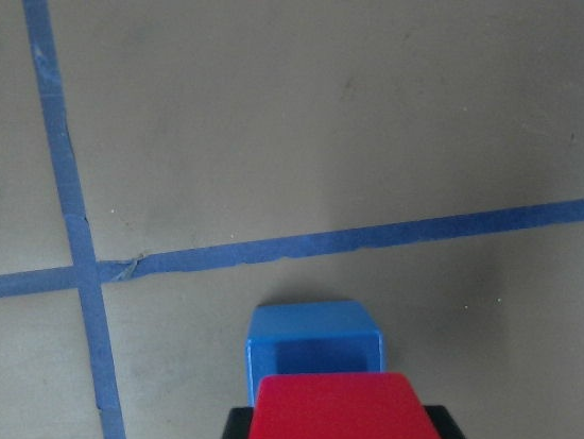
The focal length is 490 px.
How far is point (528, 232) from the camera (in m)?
0.222
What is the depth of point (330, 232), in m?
0.218
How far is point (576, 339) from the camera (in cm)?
22.9
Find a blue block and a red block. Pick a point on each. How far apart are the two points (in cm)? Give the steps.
Blue block: pixel (314, 334), depth ~ 17.7 cm
Red block: pixel (347, 432), depth ~ 12.5 cm
Gap across the image ~ 1.8 cm
Depth gap = 17.7 - 12.5 = 5.2 cm
Straight-line distance = sqrt(gap across the image**2 + depth gap**2) = sqrt(1.8**2 + 5.2**2) = 5.5 cm
